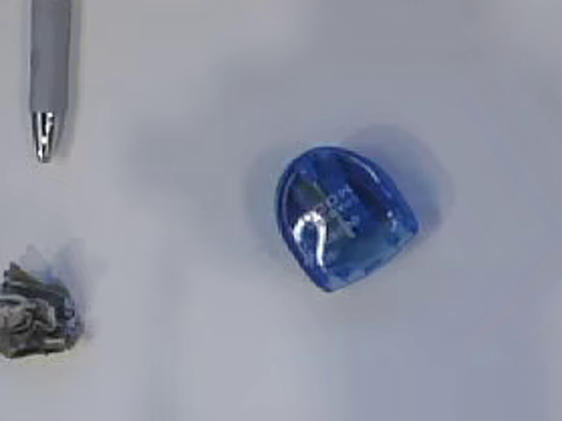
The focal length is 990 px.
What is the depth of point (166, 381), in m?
0.327
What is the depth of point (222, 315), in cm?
32.1
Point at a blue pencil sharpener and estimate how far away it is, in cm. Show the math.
Location: (343, 214)
Endpoints: (301, 155), (377, 269)
Span in pixels = √((377 - 301)² + (269 - 155)²) = 137 px
True span ≈ 4.1 cm
Distance = focal length × true span / span in pixels = 990 × 4.1 / 137 = 29.6 cm
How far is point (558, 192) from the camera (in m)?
0.292
